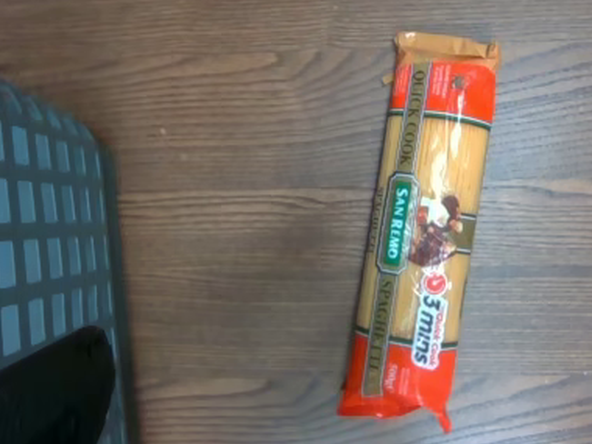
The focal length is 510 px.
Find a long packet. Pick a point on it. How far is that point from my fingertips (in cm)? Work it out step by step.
Where the fingertips would meet: at (366, 356), depth ≈ 9.5 cm
Long packet: at (427, 197), depth ≈ 40.2 cm
Ahead = object depth − fingertip depth = 40.2 − 9.5 = 30.7 cm
Right of the fingertips ≈ 4.5 cm
Down from the fingertips ≈ -1.8 cm
Total distance = √(ahead² + right² + down²) = √(30.7² + 4.5² + (-1.8)²) = 31.1 cm
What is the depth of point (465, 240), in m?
0.402
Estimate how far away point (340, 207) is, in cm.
44.1
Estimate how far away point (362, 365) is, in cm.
40.2
